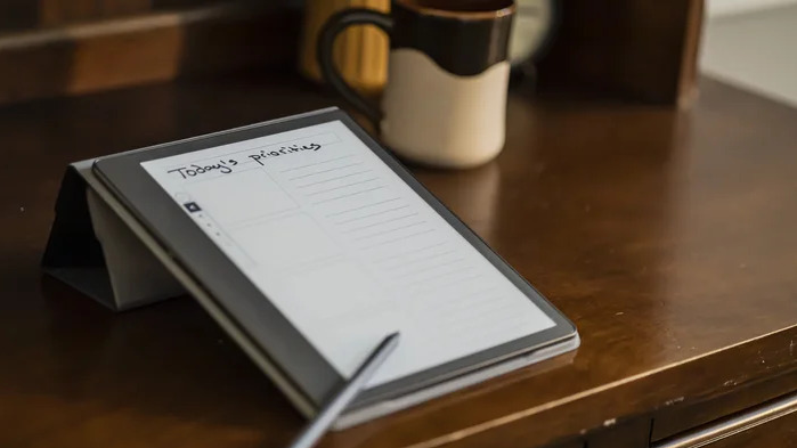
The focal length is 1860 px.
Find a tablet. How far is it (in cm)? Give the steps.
Location: (330, 255)
Edges: (100, 160), (562, 341)
Span in pixels = sqrt((562 - 100)**2 + (341 - 160)**2) = 496 px
Real span ~ 28.9 cm
Depth = focal length * real span / span in pixels = 1860 * 28.9 / 496 = 108.4 cm
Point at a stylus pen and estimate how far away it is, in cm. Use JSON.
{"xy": [331, 412], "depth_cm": 98.8}
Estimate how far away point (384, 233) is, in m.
1.110
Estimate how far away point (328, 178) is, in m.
1.138
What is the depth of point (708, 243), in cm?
122.8
